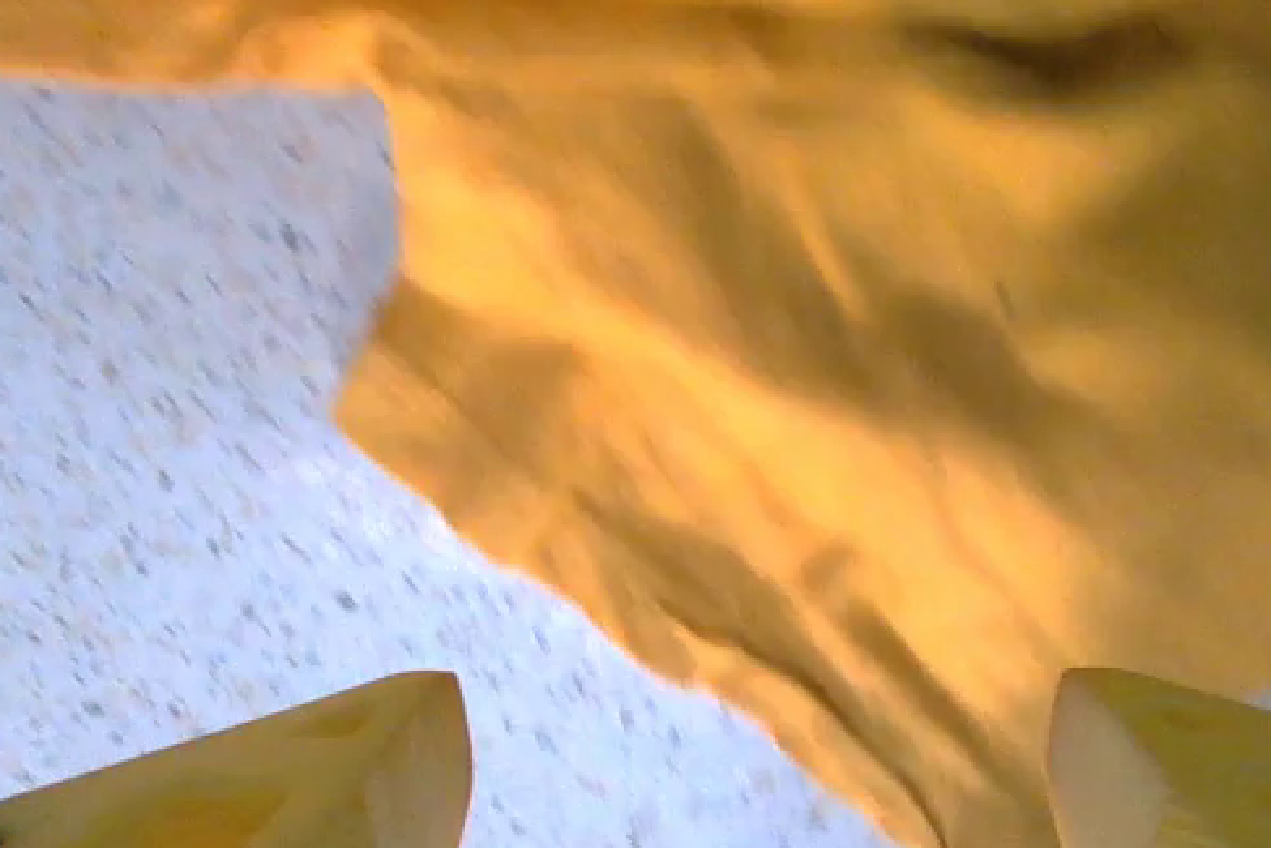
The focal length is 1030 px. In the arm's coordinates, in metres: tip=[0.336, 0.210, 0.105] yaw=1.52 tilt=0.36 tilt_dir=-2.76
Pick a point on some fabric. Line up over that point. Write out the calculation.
Fabric: pixel (985, 150)
Where the gripper would land: (831, 486)
Gap right in the picture ≈ 0.023 m
Gap up in the picture ≈ 0.054 m
Picture right, in the arm's axes = (cos(yaw), sin(yaw)) = (cos(1.52), sin(1.52)) = (0.051, 0.999)
Picture up, in the arm's axes = (-sin(yaw), cos(yaw)) = (-0.999, 0.051)
Move = gap right × picture right + gap up × picture up = 0.023 × (0.051, 0.999) + 0.054 × (-0.999, 0.051) = (-0.053, 0.026) m
Goal = tip + move = (0.336, 0.210) + (-0.053, 0.026) = (0.283, 0.236) m
Distance to move = √((-0.053)² + 0.026²) = 0.059 m
Lined up before the move (within 0.02 m)? 0.059 ≥ 0.02, so no
